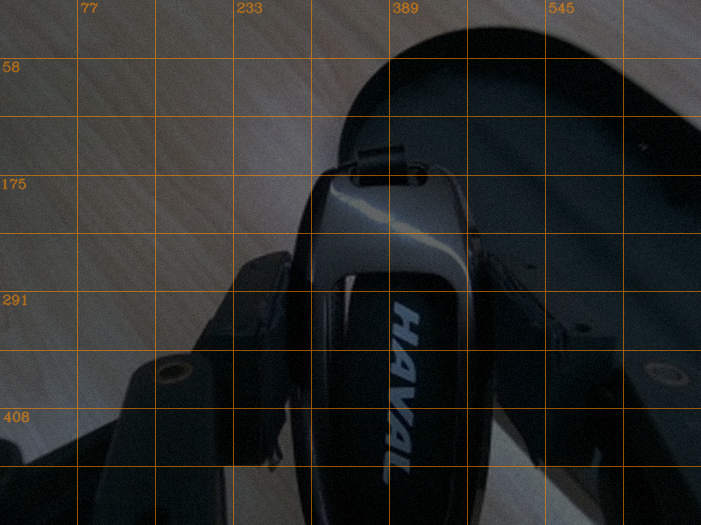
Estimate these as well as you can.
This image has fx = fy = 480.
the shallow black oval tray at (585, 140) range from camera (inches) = 10.1
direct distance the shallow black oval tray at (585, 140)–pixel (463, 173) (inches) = 2.7
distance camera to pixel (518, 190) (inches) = 9.9
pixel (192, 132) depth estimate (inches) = 10.8
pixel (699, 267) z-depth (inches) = 9.2
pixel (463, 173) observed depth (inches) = 10.1
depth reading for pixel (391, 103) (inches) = 10.6
